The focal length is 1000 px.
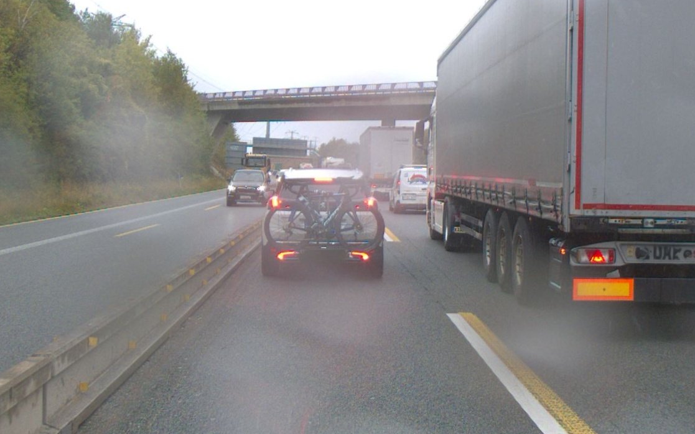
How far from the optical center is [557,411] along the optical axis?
258 inches

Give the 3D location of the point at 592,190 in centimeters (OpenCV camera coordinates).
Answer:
(221, -23, 902)

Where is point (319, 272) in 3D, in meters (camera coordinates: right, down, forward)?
(-0.37, 0.70, 13.61)

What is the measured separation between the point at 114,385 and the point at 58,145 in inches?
1644

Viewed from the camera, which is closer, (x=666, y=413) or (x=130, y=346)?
(x=666, y=413)

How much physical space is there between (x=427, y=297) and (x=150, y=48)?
226ft

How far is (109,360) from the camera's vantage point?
6.94 metres

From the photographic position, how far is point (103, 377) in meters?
6.60

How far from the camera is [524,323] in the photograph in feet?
30.8

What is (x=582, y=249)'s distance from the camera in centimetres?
920

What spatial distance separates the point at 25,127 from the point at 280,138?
2610cm

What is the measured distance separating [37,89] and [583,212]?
4008 centimetres

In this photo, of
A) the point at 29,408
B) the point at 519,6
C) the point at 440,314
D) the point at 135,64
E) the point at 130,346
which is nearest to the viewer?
the point at 29,408

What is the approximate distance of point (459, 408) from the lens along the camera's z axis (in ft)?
22.0

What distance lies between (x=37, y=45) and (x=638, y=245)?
4451 cm

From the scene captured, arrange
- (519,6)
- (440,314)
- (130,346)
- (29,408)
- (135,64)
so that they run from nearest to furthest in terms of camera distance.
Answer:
1. (29,408)
2. (130,346)
3. (519,6)
4. (440,314)
5. (135,64)

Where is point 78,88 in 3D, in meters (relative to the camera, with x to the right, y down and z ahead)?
(-14.96, -6.82, 56.08)

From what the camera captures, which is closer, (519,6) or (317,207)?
(519,6)

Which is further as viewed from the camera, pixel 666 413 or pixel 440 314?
pixel 440 314

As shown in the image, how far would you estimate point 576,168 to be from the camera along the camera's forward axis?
9.13m

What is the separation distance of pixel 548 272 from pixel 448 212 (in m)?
12.0

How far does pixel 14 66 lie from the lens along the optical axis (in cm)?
4502

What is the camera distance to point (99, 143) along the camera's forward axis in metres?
52.4
